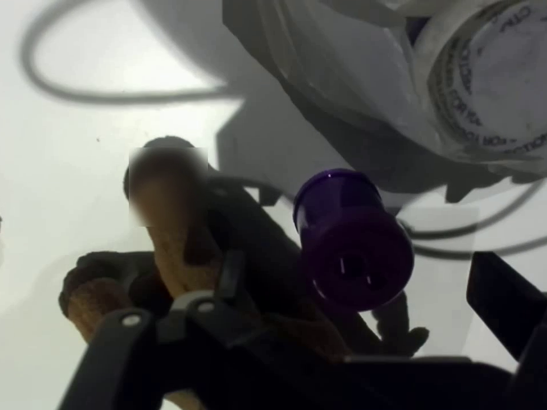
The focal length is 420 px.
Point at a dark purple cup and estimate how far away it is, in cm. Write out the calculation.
Pixel: (355, 242)
Opposite edges: (302, 271), (388, 214)
Size in the image = √((388 − 302)² + (271 − 214)²) = 103 px
Physical size ≈ 3.9 cm
Distance = focal length × physical size ÷ size in the image = 420 × 3.9 ÷ 103 = 15.9 cm
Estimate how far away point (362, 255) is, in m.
0.158
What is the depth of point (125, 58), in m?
0.177
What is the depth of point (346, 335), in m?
0.237
